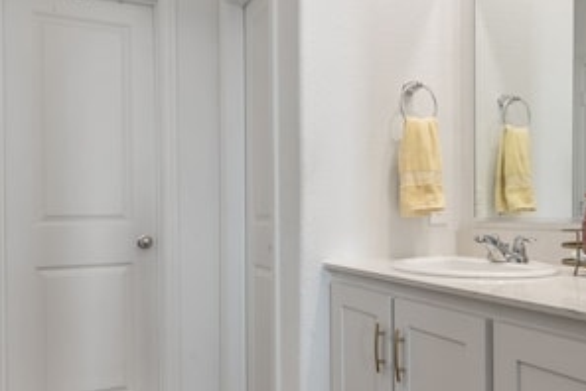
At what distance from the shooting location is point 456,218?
1.99m

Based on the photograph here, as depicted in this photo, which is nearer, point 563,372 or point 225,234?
point 563,372

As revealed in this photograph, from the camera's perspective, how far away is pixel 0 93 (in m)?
2.32

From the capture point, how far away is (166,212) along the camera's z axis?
2499 millimetres

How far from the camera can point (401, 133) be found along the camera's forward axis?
73.0 inches

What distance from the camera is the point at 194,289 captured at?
254 cm

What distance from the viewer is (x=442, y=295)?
1192 millimetres

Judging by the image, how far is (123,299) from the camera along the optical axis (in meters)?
2.51

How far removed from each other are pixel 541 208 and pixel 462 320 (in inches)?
28.9

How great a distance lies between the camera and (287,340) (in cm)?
181

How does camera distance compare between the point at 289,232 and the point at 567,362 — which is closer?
the point at 567,362

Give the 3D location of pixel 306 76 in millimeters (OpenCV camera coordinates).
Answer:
(52, -361, 1715)

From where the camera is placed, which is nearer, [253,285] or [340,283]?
[340,283]

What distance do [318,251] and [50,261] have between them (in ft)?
4.18

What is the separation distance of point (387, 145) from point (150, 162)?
1.17 metres

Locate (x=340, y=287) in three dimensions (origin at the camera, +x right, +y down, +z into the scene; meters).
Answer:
(0.15, 0.27, 1.64)

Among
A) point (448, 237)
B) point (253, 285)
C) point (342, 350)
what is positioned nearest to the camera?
point (342, 350)

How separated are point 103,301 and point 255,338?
66cm

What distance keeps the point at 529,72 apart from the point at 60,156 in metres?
1.87

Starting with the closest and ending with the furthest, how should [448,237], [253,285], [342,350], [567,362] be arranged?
[567,362]
[342,350]
[448,237]
[253,285]

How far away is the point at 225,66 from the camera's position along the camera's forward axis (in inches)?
100

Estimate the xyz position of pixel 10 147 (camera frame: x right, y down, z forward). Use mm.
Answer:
(-1097, -187, 2379)

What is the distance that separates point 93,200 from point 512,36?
1.79m
